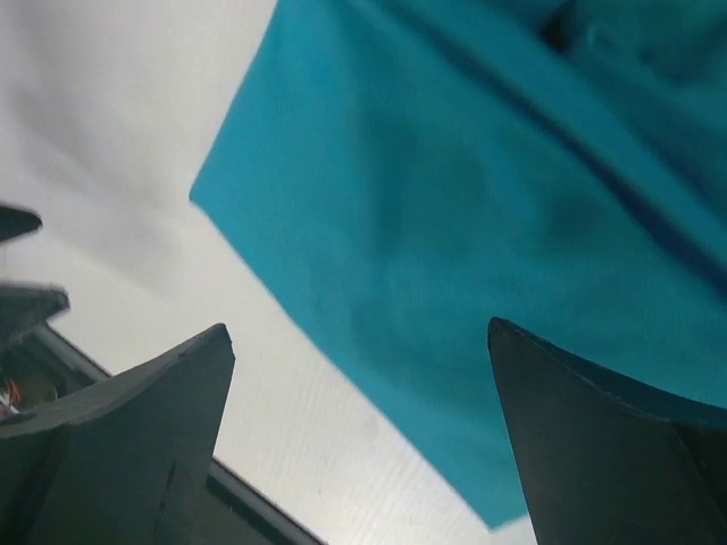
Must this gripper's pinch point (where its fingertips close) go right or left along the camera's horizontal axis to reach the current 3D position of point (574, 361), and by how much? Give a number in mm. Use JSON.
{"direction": "right", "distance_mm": 51}

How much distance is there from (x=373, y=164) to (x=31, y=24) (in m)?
0.259

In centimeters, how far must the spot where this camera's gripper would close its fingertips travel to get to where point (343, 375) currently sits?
11.3

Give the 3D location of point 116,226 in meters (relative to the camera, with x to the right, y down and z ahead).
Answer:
(-0.170, -0.036, 0.304)

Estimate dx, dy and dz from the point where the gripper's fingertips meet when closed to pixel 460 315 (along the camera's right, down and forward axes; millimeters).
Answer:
(44, -2, 44)

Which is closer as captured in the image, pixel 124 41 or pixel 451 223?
pixel 451 223

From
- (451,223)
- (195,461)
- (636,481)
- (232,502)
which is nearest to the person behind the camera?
(636,481)

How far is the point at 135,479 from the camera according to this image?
86 millimetres

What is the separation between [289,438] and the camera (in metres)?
0.287

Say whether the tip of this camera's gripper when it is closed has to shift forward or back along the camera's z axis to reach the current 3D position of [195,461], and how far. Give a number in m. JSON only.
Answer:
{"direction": "back", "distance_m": 0.034}

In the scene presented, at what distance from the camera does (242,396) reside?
29.8 centimetres

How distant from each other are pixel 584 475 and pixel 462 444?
138mm

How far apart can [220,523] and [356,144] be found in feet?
1.050

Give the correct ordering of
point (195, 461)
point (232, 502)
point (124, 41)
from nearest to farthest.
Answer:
point (195, 461)
point (124, 41)
point (232, 502)

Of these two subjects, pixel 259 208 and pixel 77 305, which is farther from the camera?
pixel 77 305

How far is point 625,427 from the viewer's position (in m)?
0.072

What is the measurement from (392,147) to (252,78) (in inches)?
3.37

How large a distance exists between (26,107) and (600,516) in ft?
1.289

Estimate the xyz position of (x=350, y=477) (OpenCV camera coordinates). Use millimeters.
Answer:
(-8, 122, 272)

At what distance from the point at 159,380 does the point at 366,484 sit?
20.5 cm

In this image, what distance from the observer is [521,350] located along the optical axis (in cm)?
11.9

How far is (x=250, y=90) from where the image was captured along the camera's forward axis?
220mm

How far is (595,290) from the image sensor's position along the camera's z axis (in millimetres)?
166

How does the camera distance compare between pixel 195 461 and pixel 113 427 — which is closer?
pixel 113 427

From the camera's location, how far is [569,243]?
0.164 meters

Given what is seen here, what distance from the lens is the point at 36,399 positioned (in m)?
0.406

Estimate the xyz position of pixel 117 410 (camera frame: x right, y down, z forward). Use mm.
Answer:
(-45, 24, 80)
